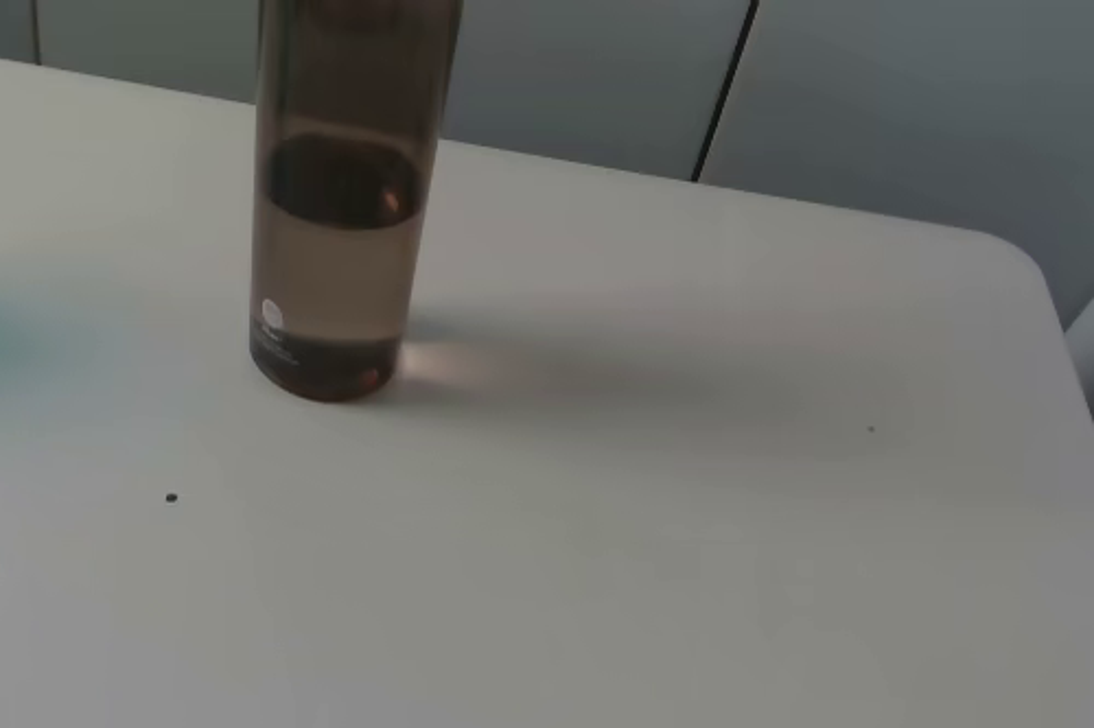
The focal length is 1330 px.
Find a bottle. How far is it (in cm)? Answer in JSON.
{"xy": [353, 71], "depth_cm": 41.4}
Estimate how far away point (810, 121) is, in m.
0.77
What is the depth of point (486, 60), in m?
0.77
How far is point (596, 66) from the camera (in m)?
0.77
